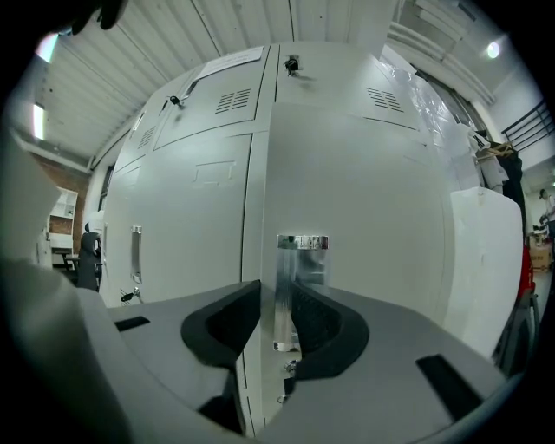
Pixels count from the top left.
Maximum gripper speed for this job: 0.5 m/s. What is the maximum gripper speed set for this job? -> 0.5 m/s
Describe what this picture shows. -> A wide-angle view shows a two-jawed gripper in front of tall, pale metal lockers with shiny handles, in a room with a ribbed ceiling.
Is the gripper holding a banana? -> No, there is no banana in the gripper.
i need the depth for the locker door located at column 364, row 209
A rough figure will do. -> It's roughly 13 cm from the lens.
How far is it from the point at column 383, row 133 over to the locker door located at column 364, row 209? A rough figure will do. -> The distance is about 13 cm.
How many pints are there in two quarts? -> There are four pints in two quarts.
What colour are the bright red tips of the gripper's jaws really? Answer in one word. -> Black
